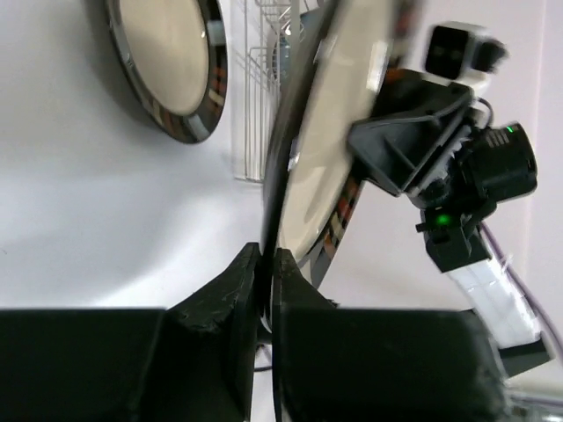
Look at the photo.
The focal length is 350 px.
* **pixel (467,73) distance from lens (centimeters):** 30.4
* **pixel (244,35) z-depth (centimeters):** 58.5
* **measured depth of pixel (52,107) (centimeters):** 23.3
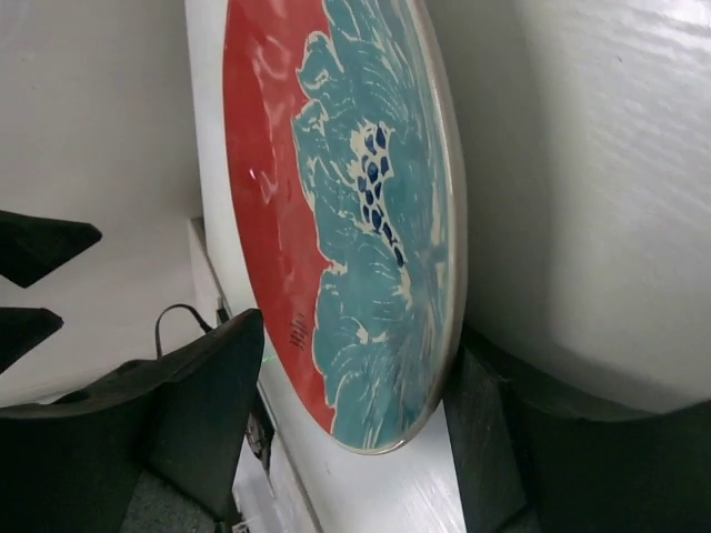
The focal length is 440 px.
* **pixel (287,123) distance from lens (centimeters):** 21.4
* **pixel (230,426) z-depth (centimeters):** 11.6
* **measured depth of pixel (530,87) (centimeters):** 10.1
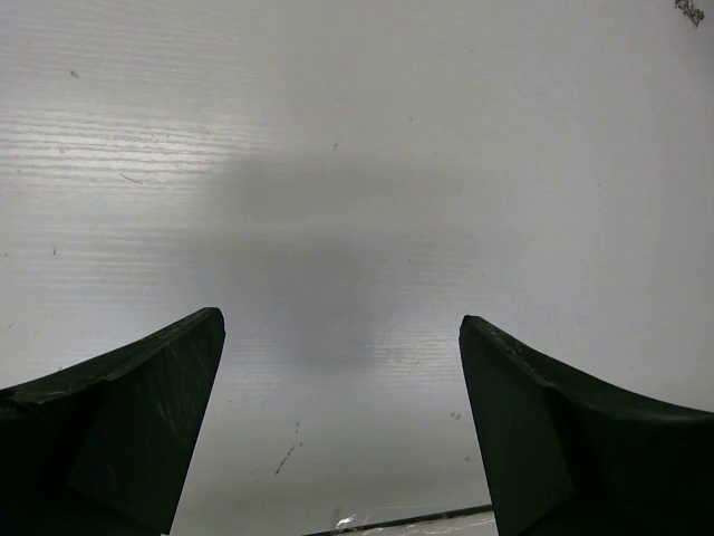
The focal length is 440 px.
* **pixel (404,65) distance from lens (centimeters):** 26.3
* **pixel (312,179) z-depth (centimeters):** 26.2
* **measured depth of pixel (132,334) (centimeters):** 25.2
